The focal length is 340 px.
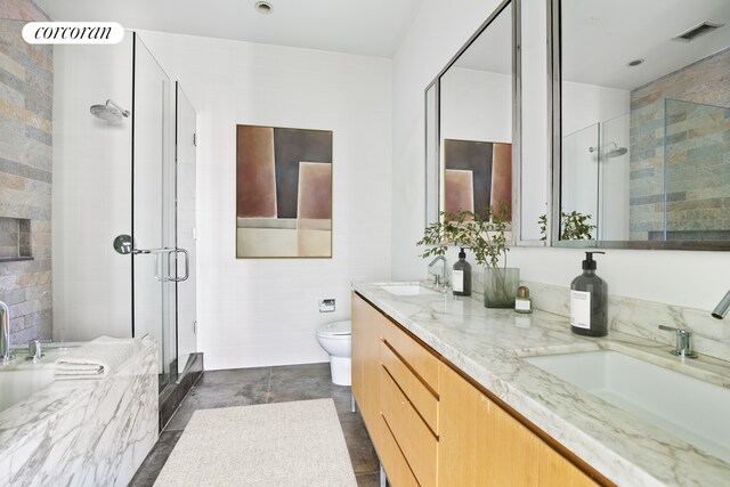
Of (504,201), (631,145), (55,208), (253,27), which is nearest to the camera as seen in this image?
(631,145)

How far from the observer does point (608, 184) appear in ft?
3.29

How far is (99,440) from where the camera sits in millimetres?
1339

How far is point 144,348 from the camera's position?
1.81 metres

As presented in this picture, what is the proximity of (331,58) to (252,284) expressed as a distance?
6.97 ft

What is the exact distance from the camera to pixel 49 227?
1881 millimetres

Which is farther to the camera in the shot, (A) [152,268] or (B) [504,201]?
(A) [152,268]

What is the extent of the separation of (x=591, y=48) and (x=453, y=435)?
121cm

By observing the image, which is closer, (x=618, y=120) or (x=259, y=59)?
(x=618, y=120)

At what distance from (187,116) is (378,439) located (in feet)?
8.59

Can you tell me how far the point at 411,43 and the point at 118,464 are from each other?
3.11 m

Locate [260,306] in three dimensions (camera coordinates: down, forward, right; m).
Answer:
(0.54, 2.95, -0.90)

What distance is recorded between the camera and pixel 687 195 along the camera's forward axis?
79cm

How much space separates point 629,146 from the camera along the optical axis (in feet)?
3.06

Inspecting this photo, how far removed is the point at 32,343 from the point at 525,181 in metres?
2.35

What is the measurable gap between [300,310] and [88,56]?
2207mm

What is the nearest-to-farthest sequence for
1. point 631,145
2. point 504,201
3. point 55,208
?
1. point 631,145
2. point 504,201
3. point 55,208

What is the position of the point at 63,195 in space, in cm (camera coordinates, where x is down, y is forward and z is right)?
(-26, 188, -166)

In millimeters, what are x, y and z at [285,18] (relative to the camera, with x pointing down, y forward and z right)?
(-1721, 2609, -607)

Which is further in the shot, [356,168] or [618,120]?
[356,168]

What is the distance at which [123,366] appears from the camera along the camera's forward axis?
1.58 meters

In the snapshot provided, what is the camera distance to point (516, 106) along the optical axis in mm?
1409

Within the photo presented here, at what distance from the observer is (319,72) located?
3045 millimetres
